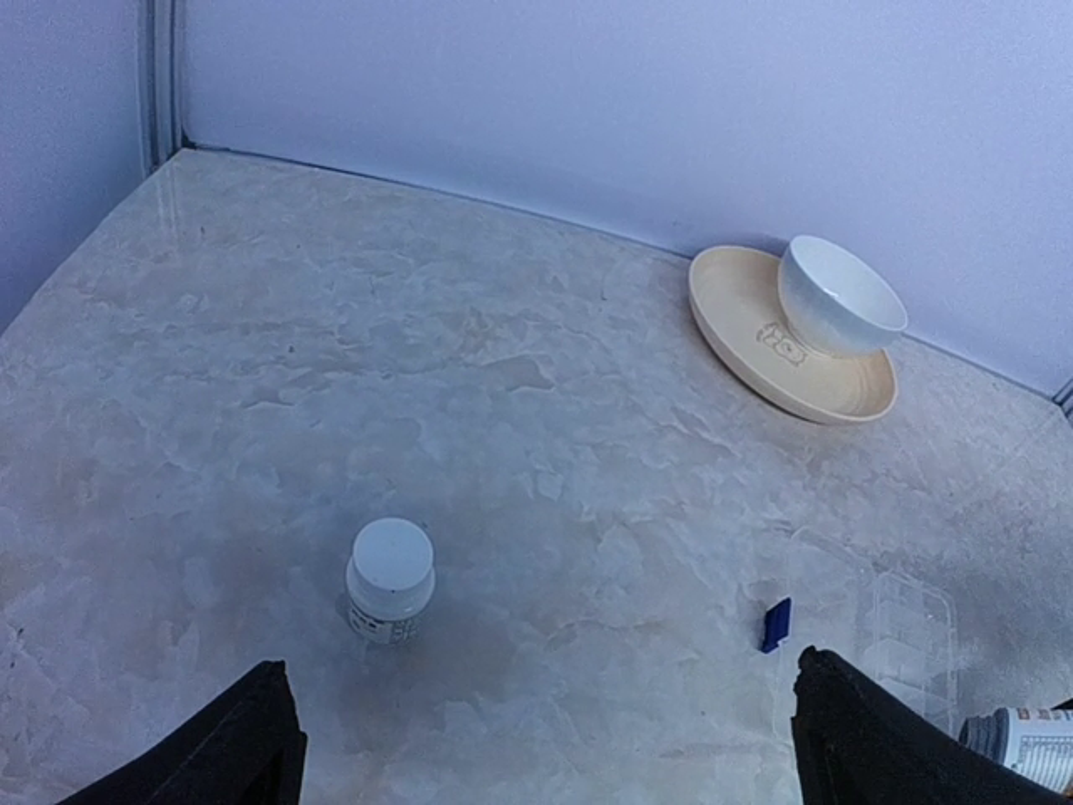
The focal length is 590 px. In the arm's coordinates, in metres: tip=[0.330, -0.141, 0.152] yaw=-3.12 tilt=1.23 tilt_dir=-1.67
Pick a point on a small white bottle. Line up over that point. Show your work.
Small white bottle: at (389, 569)
Where the gripper would land: (434, 780)
Error right in the image: about -0.027 m
Error up in the image: about 0.064 m
Image right, in the arm's axes = (cos(yaw), sin(yaw)) = (cos(-3.12), sin(-3.12)) = (-1.000, -0.022)
Image up, in the arm's axes = (-sin(yaw), cos(yaw)) = (0.022, -1.000)
Move = error right * image right + error up * image up = -0.027 * (-1.000, -0.022) + 0.064 * (0.022, -1.000) = (0.028, -0.063) m
Goal = tip + move = (0.330, -0.141) + (0.028, -0.063) = (0.358, -0.204) m
Length of the move = sqrt(0.028^2 + (-0.063)^2) = 0.069 m
Lined up before the move (within 0.02 m)? 0.069 >= 0.02, so no
